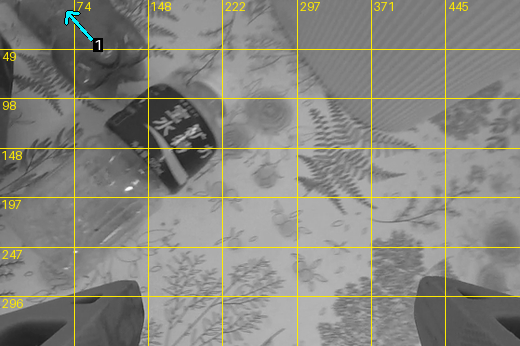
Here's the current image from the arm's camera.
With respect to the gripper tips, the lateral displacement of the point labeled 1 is 0.14 m to the left.
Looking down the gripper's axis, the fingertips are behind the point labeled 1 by 0.19 m.
